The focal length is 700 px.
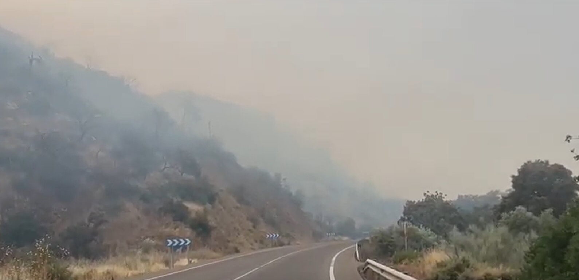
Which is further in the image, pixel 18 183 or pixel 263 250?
pixel 18 183

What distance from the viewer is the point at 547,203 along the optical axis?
3891cm

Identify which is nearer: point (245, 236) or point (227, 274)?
point (227, 274)

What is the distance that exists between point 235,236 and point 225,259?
99.6ft

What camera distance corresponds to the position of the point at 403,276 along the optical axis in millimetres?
15148

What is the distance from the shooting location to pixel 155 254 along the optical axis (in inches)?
1510

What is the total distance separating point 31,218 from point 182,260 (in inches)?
1225

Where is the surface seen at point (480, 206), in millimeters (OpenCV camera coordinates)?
(19463, 6729, 71250)

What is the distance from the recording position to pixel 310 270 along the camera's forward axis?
2711cm

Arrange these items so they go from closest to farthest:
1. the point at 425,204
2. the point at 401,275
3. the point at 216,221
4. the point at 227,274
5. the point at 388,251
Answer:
the point at 401,275 < the point at 227,274 < the point at 388,251 < the point at 425,204 < the point at 216,221

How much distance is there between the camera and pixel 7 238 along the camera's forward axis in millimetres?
57188

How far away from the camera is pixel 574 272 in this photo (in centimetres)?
939

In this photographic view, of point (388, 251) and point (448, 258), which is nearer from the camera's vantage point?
point (448, 258)

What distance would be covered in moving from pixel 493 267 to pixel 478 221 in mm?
30844

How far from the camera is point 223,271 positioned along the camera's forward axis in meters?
27.4

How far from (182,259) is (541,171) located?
21305mm

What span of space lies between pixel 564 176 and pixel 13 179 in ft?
202

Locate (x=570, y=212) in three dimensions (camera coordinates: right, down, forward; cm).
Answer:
(444, 115, 1108)

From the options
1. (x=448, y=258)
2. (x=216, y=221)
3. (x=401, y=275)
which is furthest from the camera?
(x=216, y=221)

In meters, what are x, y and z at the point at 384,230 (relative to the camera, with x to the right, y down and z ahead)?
(5.79, 5.51, 42.78)

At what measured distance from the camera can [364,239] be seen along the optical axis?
56.0m

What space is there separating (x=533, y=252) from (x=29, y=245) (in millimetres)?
50156

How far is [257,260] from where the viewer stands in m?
37.5
